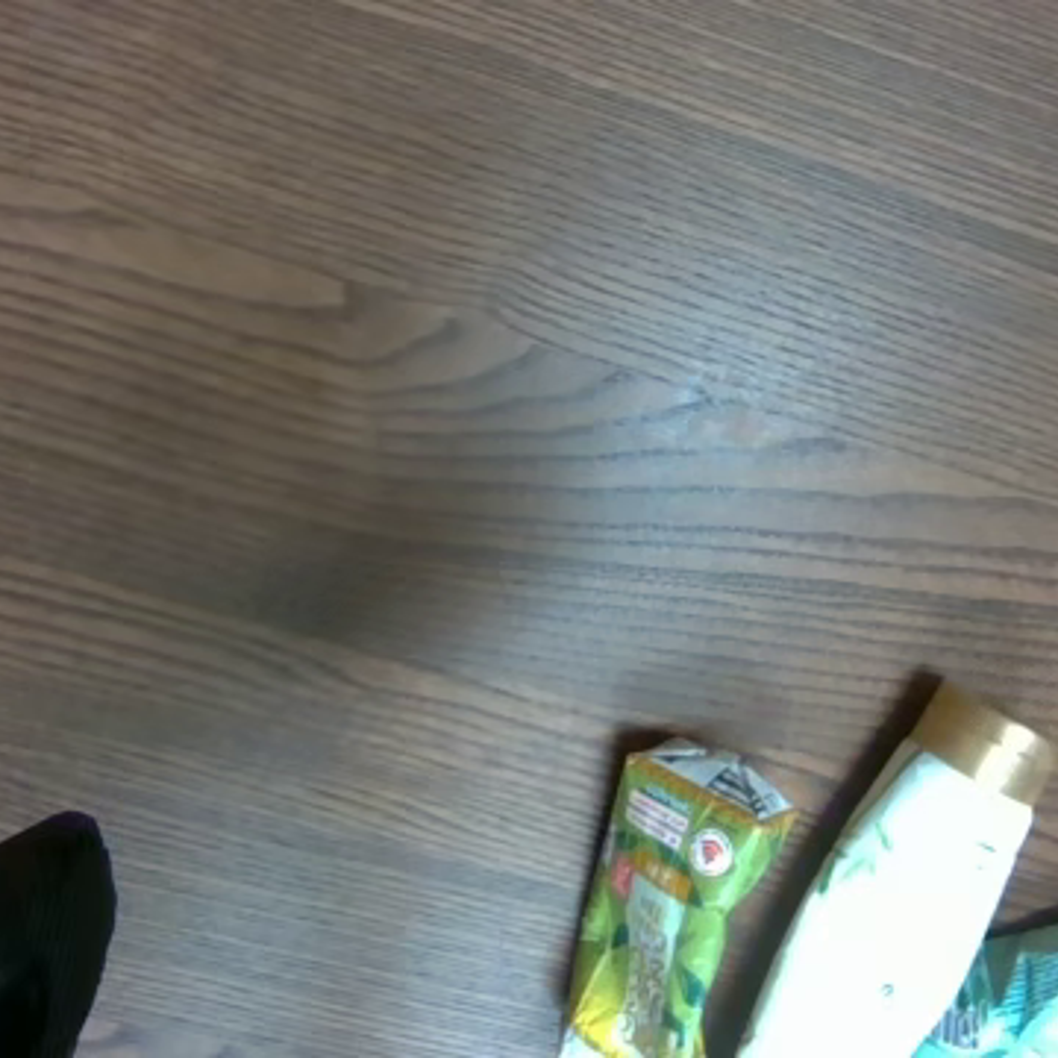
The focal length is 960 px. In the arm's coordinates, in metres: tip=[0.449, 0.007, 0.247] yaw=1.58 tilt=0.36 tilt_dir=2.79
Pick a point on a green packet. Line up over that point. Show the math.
Green packet: pixel (700, 818)
Where the gripper would land: (499, 544)
Gap right in the image ≈ 0.063 m
Gap up in the image ≈ -0.084 m
Image right, in the arm's axes = (cos(yaw), sin(yaw)) = (cos(1.58), sin(1.58)) = (-0.009, 1.000)
Image up, in the arm's axes = (-sin(yaw), cos(yaw)) = (-1.000, -0.009)
Move = gap right · image right + gap up · image up = 0.063 · (-0.009, 1.000) + (-0.084) · (-1.000, -0.009) = (0.083, 0.064) m
Target = tip + move = (0.449, 0.007) + (0.083, 0.064) = (0.532, 0.071) m
Distance to move = √(0.083² + 0.064²) = 0.105 m
Lined up before moving (within 0.02 m)? 0.105 ≥ 0.02, so no
